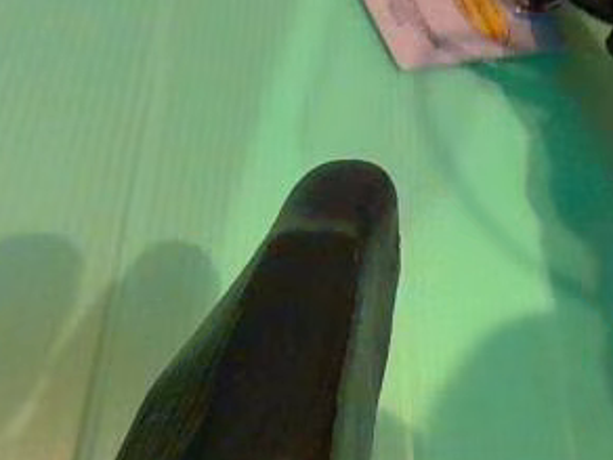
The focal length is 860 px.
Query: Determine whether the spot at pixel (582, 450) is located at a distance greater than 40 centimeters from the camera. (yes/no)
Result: no
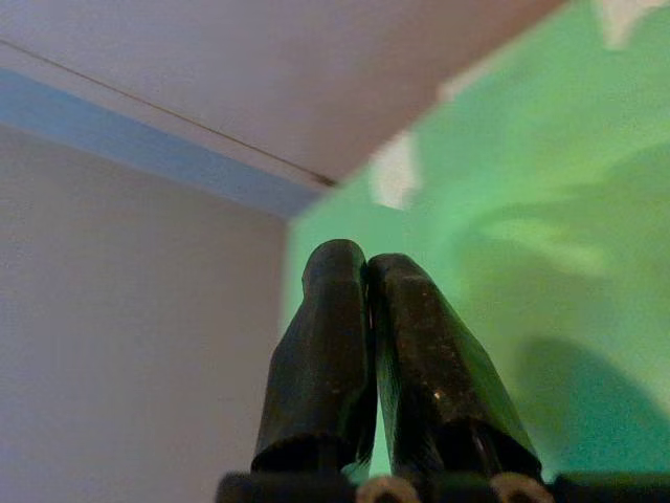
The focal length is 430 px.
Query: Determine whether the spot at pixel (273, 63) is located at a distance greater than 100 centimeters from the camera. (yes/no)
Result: no
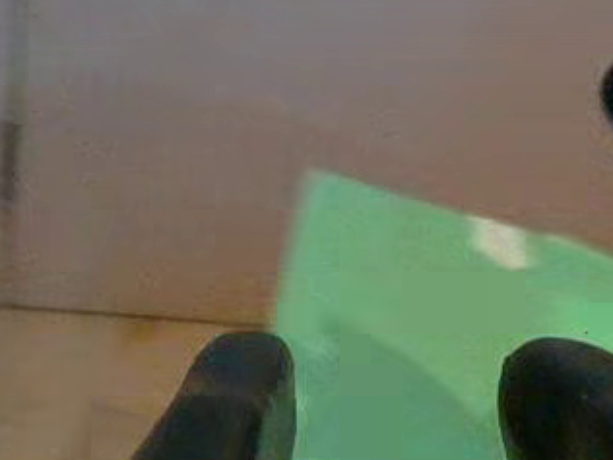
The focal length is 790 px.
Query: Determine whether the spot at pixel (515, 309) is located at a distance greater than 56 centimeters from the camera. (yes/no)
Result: no
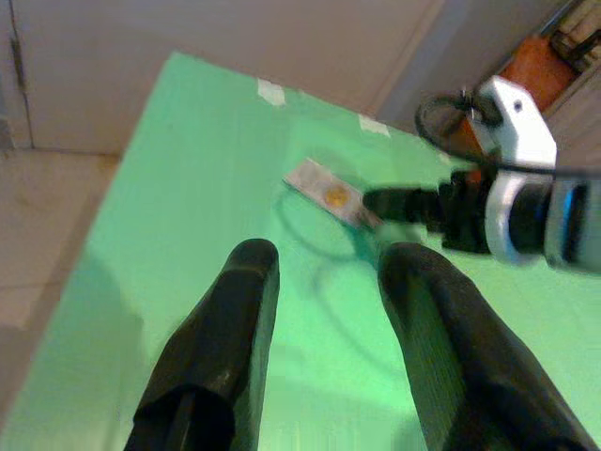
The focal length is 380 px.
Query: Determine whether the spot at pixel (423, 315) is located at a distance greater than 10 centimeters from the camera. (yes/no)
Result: no
